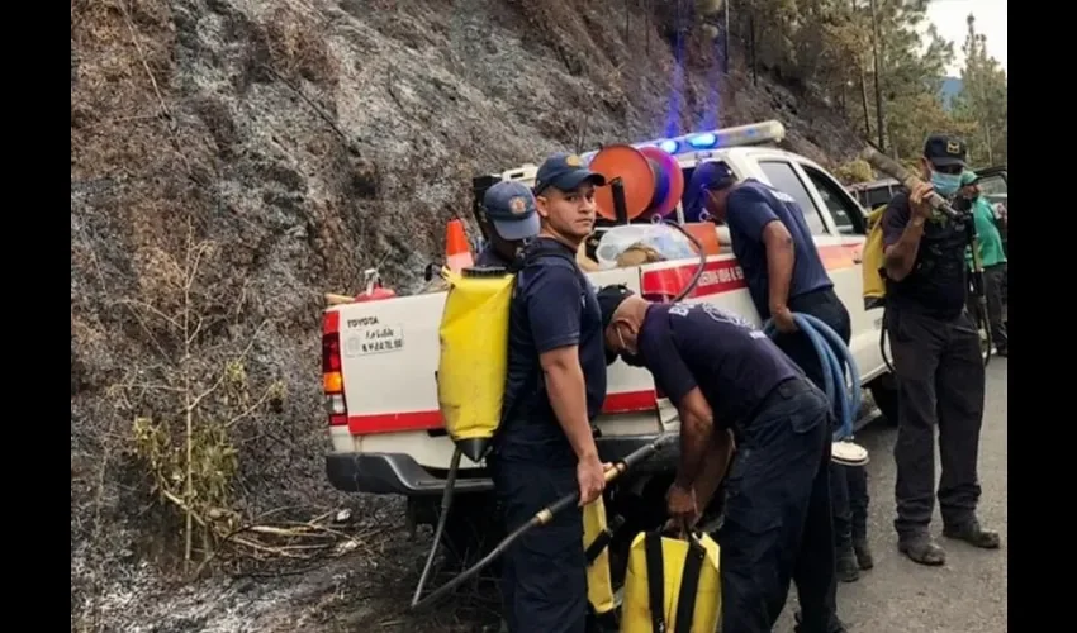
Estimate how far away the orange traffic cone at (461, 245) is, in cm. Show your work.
Opposite edges: (456, 218), (456, 272)
Real size ≈ 28.3 cm
Size in the image = 272 - 218 = 54 px
Focal length ≈ 1000 px
Distance = focal length × real size / size in the image = 1000 × 28.3 / 54 = 524.1 cm
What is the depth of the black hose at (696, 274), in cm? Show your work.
Opposite edges: (675, 222), (682, 300)
Real size ≈ 31.4 cm
Size in the image = √((682 - 675)² + (300 - 222)²) = 78 px
Distance = focal length × real size / size in the image = 1000 × 31.4 / 78 = 402.6 cm
